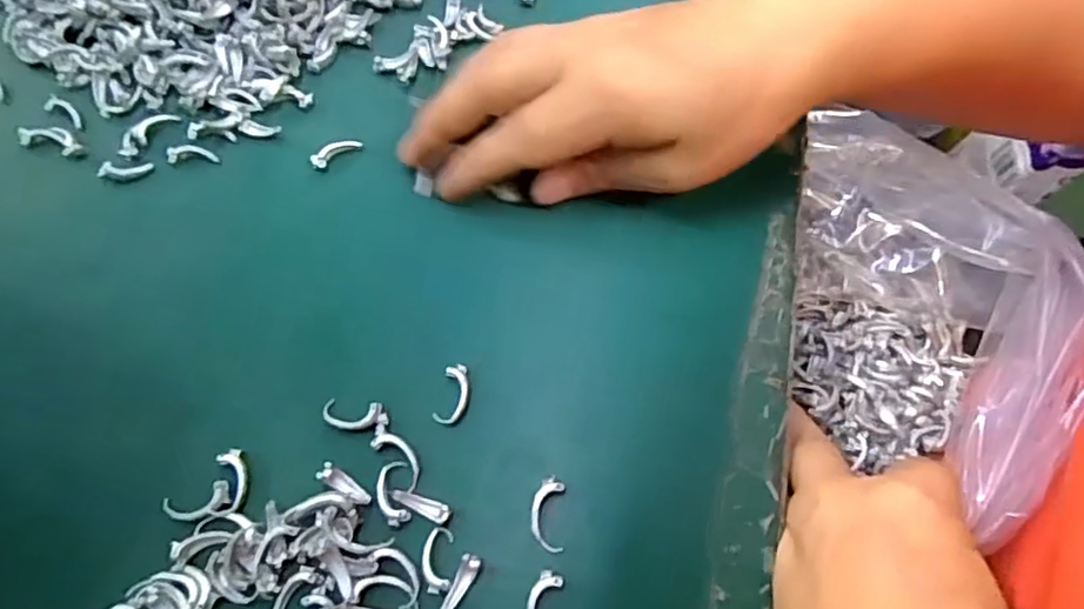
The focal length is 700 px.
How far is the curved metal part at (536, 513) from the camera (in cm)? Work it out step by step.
Edge pixels: (552, 476), (549, 552)
Actual size ≈ 2.5 cm
Size in the image = √((552 - 549)² + (552 - 476)²) = 76 px
Depth = focal length × actual size / size in the image = 700 × 2.5 / 76 = 23.0 cm
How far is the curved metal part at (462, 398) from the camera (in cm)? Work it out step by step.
Edge pixels: (463, 364), (445, 425)
Actual size ≈ 2.3 cm
Size in the image = √((463 - 445)² + (425 - 364)²) = 64 px
Depth = focal length × actual size / size in the image = 700 × 2.3 / 64 = 25.2 cm
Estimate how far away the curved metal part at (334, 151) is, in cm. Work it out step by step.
Edge pixels: (313, 167), (360, 141)
Actual size ≈ 2.2 cm
Size in the image = √((360 - 313)² + (167 - 141)²) = 54 px
Depth = focal length × actual size / size in the image = 700 × 2.2 / 54 = 28.5 cm
